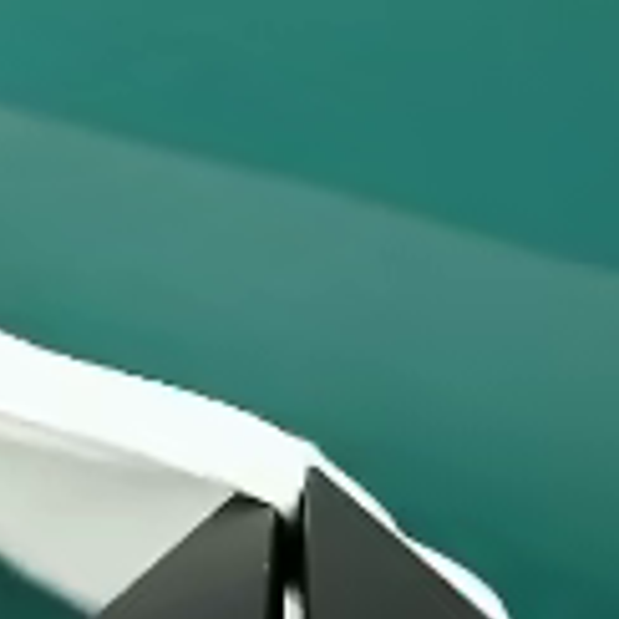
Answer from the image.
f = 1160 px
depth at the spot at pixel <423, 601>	4.9 inches
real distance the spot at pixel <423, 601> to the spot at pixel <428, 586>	0.2 inches
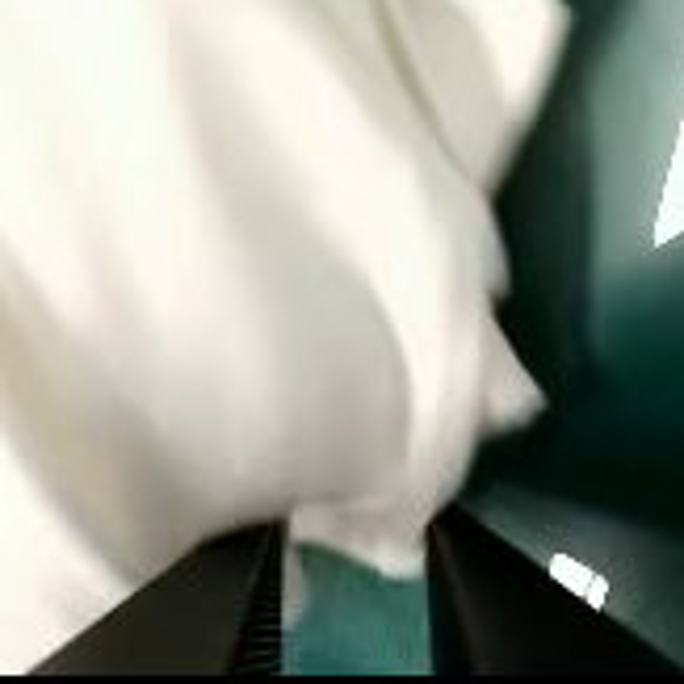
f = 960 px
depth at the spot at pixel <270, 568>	5.2 inches
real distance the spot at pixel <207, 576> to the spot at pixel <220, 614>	0.5 inches
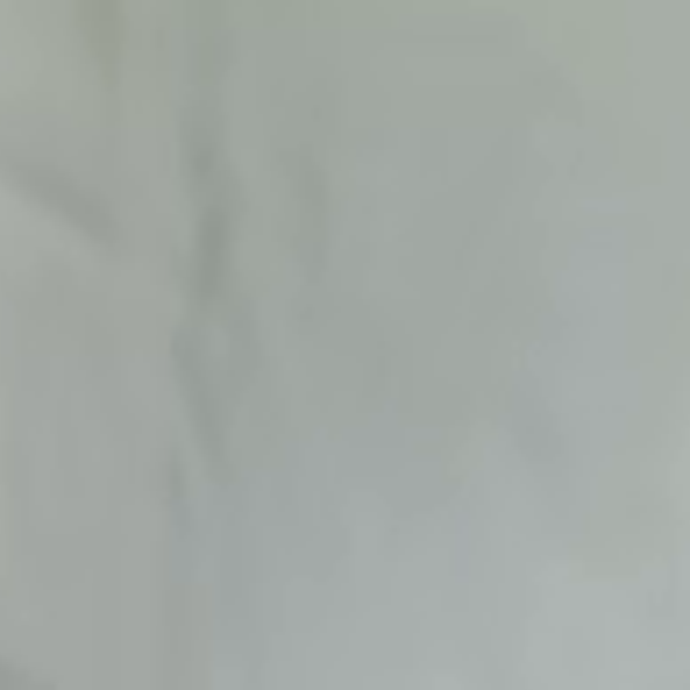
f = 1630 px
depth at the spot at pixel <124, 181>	15.8 inches
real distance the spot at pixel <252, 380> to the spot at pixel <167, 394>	1.0 inches
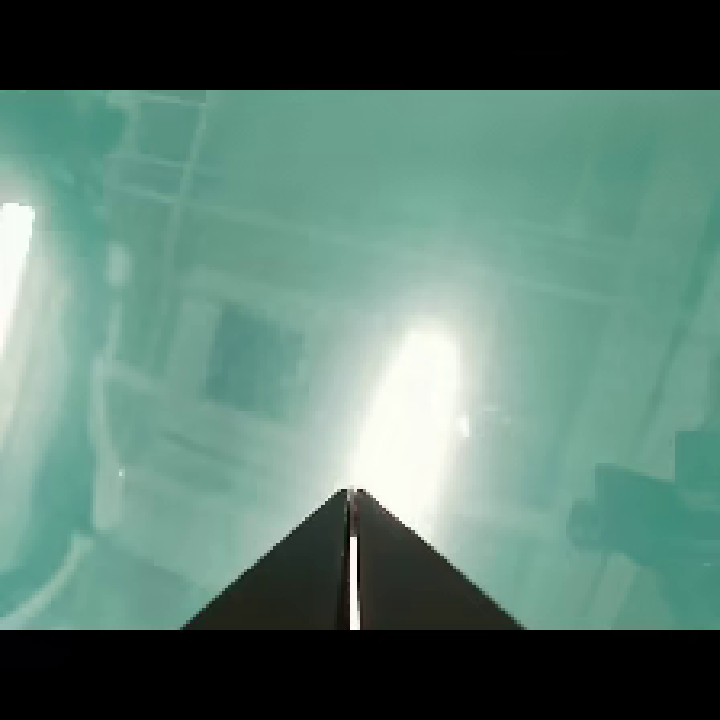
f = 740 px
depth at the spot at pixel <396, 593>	4.7 inches
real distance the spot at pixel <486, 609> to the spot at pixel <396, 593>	0.6 inches
